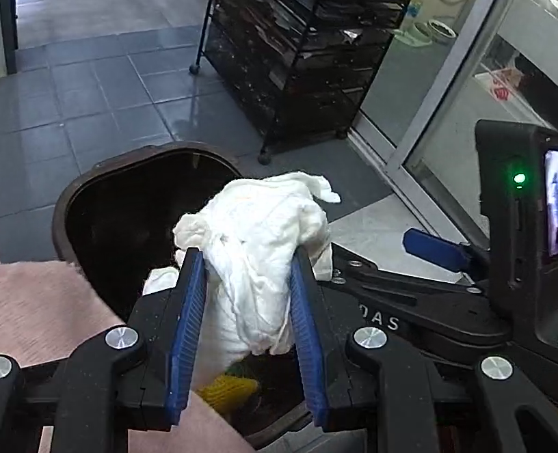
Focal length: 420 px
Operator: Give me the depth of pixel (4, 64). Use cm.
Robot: It's roughly 109.9 cm from the lens.
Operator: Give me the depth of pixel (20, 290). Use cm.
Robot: It's roughly 14.9 cm from the lens.
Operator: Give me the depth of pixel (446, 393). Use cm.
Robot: It's roughly 7.3 cm from the lens.
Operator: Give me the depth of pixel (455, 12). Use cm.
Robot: It's roughly 224.0 cm from the lens.
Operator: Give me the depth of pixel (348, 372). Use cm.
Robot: It's roughly 8.0 cm from the lens.
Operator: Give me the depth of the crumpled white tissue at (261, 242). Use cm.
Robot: It's roughly 13.5 cm from the lens.
